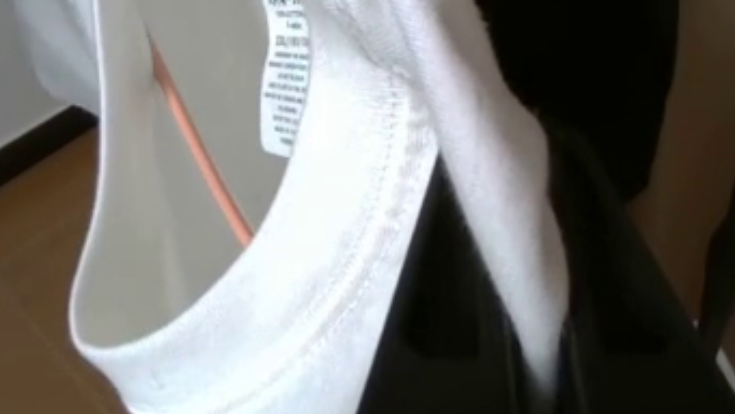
Which of the two, point x=37, y=341 or point x=669, y=229, is further from the camera? Answer in a sentence.
Answer:
Comparing point x=669, y=229 and point x=37, y=341, the more distant object is point x=37, y=341.
Tell me if point x=3, y=255 is nearer to the camera than 3 m. Return a boolean.
Answer:
True
Point x=91, y=408 is it farther from camera than point x=76, y=214? Return a boolean.
Answer:
False
Point x=42, y=290 to point x=37, y=341, how far? In meters, please. Answer in a sentence.
Answer:
As the crow flies, point x=42, y=290 to point x=37, y=341 is 0.15 m.
Is point x=705, y=158 located more distant from the camera compared to point x=42, y=290? Return a boolean.
Answer:
False
